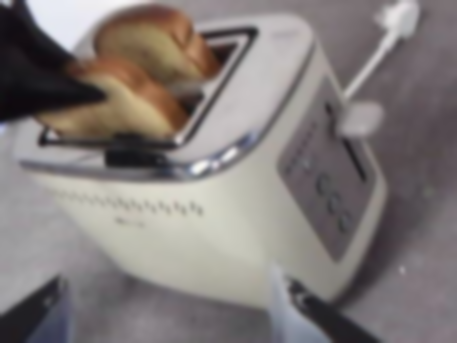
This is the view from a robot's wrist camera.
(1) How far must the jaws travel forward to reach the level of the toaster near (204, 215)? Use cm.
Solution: 23.6
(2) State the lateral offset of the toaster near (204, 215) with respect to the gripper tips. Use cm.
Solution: 2.0 right
